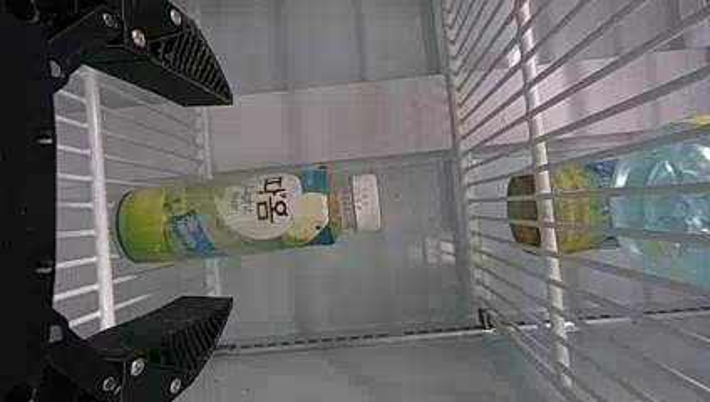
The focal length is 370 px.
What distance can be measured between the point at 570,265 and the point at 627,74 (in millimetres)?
216

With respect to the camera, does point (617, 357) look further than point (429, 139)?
No

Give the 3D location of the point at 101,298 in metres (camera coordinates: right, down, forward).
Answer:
(-0.161, 0.062, 0.224)

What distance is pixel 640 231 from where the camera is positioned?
13.8 cm

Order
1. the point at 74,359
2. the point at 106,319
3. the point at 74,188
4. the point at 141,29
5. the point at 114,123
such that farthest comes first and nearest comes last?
the point at 114,123 → the point at 74,188 → the point at 106,319 → the point at 141,29 → the point at 74,359

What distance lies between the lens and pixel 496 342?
13.24 inches

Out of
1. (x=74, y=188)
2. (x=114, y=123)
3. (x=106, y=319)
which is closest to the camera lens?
(x=106, y=319)

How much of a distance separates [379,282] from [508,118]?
229 millimetres

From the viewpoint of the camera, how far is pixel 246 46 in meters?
0.420

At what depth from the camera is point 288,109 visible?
1.319ft

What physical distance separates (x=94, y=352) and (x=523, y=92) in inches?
9.64

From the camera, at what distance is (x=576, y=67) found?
392 millimetres

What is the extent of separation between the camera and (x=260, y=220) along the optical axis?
23.7cm

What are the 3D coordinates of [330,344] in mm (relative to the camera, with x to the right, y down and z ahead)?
(-30, 144, 360)

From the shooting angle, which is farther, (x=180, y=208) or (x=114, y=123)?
(x=114, y=123)

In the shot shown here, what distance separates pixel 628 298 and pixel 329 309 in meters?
0.330

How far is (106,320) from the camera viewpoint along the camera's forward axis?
8.77 inches

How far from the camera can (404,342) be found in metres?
0.355

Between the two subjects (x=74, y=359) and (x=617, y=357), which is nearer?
(x=74, y=359)

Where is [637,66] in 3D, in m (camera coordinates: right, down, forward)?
(0.298, -0.144, 0.388)

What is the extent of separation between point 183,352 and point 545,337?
32.6 cm

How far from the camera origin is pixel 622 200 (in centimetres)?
15.9

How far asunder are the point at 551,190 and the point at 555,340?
0.305ft
